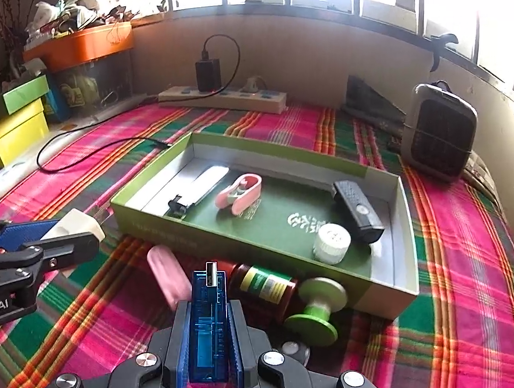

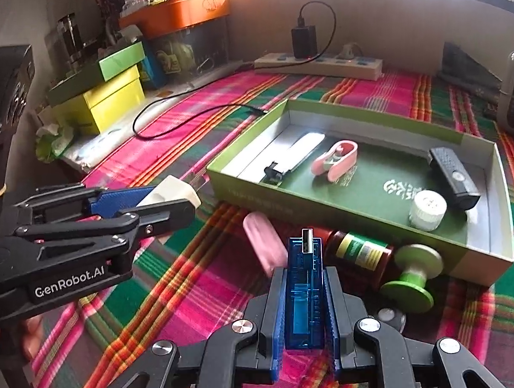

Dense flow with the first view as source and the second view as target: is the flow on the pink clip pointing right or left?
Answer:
Right.
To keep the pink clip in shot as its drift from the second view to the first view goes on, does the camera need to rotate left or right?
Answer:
Left.
